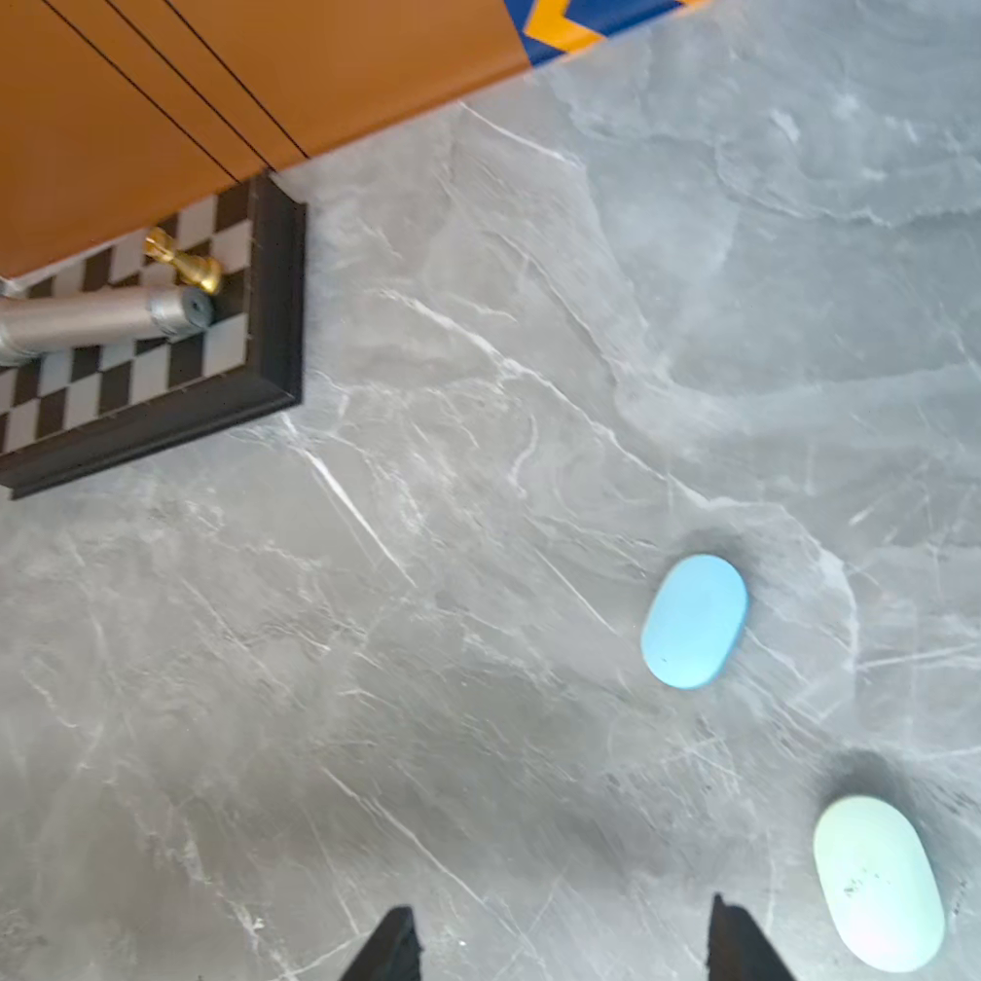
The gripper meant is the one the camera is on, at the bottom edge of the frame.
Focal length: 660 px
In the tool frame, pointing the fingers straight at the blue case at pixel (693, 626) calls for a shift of 56 millimetres to the right and 66 millimetres down.
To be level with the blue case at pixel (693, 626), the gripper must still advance 194 millimetres.
